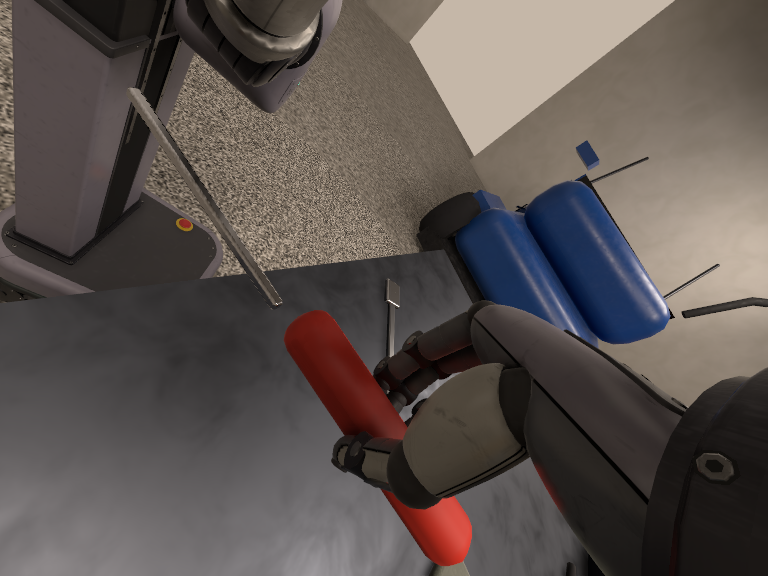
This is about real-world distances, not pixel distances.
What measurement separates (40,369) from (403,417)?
386mm

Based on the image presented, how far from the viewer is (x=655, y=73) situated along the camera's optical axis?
172.75 inches

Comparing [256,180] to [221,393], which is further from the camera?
[256,180]

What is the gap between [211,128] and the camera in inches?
61.35

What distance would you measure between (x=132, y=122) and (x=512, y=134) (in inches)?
248.40

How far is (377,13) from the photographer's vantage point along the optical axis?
5.803 metres

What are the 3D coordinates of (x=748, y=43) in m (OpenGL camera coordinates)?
(4.716, 3.163, -3.869)

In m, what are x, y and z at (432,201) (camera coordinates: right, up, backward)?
(0.562, 1.003, -3.466)

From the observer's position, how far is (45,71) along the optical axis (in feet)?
1.379

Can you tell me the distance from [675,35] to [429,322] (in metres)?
6.504

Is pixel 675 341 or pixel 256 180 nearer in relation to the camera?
pixel 256 180

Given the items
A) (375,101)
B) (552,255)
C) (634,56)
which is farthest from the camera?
(634,56)

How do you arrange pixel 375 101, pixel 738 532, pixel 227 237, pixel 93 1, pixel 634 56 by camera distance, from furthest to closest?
pixel 634 56 → pixel 375 101 → pixel 93 1 → pixel 227 237 → pixel 738 532

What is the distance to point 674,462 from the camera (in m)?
0.041

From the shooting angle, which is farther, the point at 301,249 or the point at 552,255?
the point at 552,255

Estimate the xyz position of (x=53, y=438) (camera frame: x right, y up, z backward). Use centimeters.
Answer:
(-22.6, -10.3, -20.5)

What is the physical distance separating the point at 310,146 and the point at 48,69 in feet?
6.138

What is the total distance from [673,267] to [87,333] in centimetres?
641.1

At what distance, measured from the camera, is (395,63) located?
5.139m

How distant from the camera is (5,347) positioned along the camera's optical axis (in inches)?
8.15

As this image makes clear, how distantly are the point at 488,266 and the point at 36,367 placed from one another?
239.5cm

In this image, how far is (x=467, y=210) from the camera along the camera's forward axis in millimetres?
2411

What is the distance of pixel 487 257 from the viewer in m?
2.338
